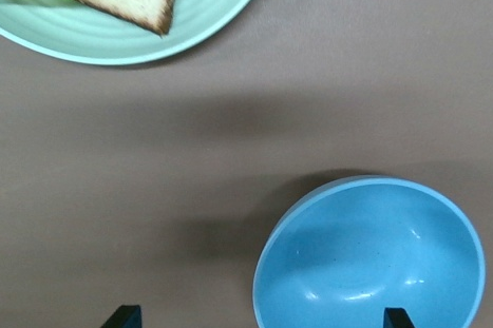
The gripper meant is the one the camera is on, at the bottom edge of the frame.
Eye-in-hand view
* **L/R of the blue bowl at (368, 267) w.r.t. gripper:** Right.
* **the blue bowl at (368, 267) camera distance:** 0.278 m.
